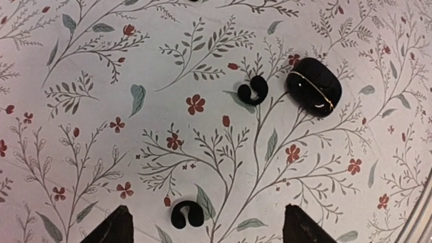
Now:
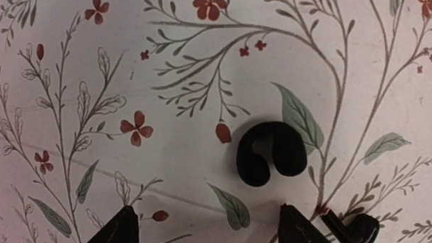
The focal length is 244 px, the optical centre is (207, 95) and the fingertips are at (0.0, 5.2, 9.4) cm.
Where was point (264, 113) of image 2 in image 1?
[188, 196]
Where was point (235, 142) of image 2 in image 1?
[172, 207]
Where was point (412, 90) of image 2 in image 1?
[270, 199]
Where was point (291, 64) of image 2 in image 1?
[205, 177]
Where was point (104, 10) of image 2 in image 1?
[121, 126]
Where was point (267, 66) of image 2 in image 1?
[194, 176]
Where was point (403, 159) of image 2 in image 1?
[262, 233]
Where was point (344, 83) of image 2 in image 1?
[230, 190]
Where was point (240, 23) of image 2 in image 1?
[185, 154]
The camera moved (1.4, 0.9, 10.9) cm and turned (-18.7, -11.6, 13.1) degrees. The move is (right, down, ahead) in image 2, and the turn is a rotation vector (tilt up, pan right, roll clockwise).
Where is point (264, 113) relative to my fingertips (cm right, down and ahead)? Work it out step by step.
Match in image 1: (188, 196)
Lens distortion: too large to triangulate
Depth by eye ≈ 9.1 cm
Right of the camera = (x − centre x) × depth / focal length = (264 − 207) × 9.1 / 244 = 2.1 cm
Down from the camera = (y − centre y) × depth / focal length = (113 − 95) × 9.1 / 244 = 0.7 cm
Offset = (right, down, depth) − fingertips = (2.1, 0.7, 9.1) − (0.0, 5.2, 9.4) = (2.1, -4.5, -0.3) cm
Would closing now pinch that exact spot? no
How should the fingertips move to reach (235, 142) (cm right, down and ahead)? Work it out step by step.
Match in image 1: (172, 207)
Lens distortion: too large to triangulate
Depth by eye ≈ 9.4 cm
Right of the camera = (x − centre x) × depth / focal length = (235 − 207) × 9.4 / 244 = 1.1 cm
Down from the camera = (y − centre y) × depth / focal length = (142 − 95) × 9.4 / 244 = 1.8 cm
Offset = (right, down, depth) − fingertips = (1.1, 1.8, 9.4) − (0.0, 5.2, 9.4) = (1.1, -3.4, 0.0) cm
Would closing now pinch that exact spot? no
